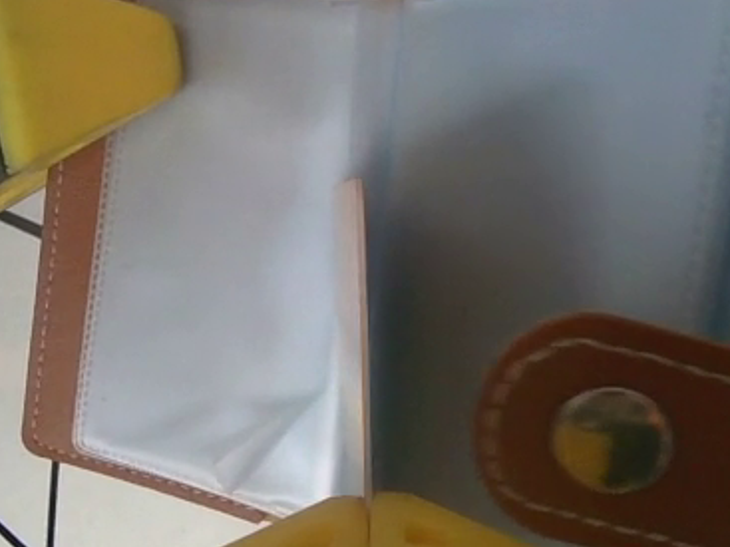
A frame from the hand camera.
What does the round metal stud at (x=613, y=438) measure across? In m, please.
0.011 m
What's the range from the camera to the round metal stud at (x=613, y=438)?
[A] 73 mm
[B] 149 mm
A
